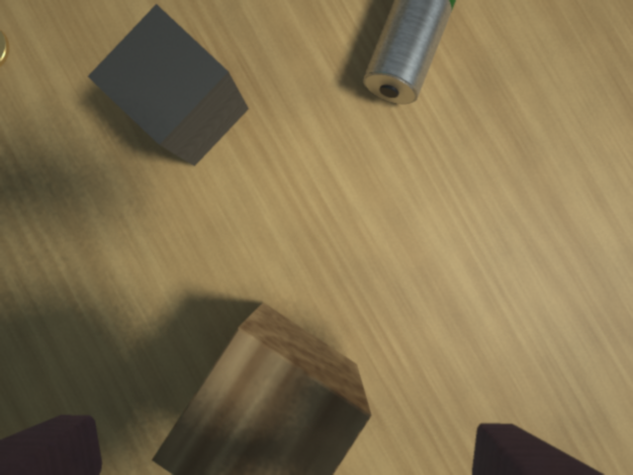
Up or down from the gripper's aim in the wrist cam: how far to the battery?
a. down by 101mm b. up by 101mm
b
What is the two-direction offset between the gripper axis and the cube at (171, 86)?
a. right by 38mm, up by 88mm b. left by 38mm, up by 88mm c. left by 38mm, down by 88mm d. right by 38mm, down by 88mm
b
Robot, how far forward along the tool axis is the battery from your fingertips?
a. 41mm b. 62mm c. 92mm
b
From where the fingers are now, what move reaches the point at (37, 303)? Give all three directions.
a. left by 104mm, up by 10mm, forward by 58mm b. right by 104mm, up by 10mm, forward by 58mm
a
